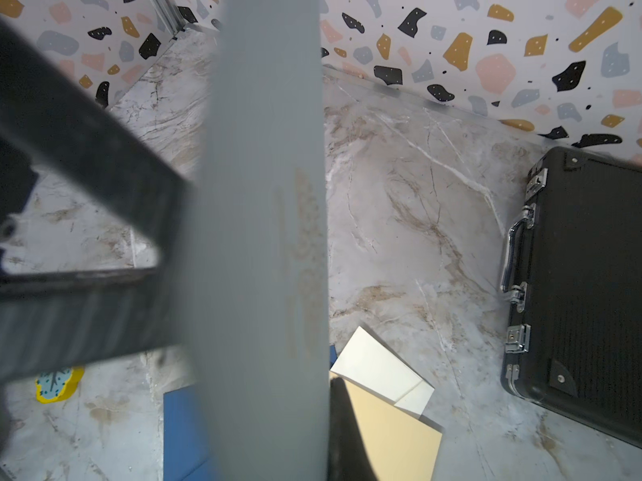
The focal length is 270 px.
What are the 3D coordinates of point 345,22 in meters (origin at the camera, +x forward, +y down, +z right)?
(0.458, -0.348, 0.043)

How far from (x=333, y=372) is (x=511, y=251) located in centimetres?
27.5

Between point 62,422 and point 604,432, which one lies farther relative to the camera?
point 62,422

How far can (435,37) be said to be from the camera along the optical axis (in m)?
0.41

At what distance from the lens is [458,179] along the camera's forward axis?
1.338ft

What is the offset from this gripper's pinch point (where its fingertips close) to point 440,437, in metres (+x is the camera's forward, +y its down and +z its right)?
(0.196, 0.150, 0.127)

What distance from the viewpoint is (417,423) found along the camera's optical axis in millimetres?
299

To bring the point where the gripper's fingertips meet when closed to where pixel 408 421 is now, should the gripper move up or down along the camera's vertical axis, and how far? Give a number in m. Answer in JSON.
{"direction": "down", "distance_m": 0.139}

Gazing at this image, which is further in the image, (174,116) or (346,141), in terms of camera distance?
(174,116)

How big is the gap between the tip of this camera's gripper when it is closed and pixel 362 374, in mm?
254

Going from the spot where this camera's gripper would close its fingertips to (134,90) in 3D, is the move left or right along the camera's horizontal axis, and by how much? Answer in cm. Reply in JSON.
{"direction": "left", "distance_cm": 38.2}

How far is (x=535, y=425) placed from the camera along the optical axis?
0.29m

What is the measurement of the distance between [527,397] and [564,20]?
411 mm

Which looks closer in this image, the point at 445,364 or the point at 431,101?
the point at 445,364

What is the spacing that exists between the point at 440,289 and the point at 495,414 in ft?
0.46

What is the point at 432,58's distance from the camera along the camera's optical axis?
1.424 feet

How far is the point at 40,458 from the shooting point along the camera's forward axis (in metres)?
0.34

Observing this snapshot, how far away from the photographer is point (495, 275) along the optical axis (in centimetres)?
35.1

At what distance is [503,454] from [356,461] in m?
0.34

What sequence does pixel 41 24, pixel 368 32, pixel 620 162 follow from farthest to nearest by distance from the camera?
pixel 41 24, pixel 368 32, pixel 620 162

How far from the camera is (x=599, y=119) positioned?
38.3cm

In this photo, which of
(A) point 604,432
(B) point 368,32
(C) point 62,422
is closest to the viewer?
(A) point 604,432

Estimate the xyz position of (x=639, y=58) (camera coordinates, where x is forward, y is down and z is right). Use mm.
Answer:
(312, -206, 387)

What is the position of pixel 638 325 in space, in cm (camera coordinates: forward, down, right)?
(25.9, 7.9, 31.9)

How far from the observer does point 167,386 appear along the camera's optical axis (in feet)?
1.15

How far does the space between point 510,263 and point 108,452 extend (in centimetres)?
54.2

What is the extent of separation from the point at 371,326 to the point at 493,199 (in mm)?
253
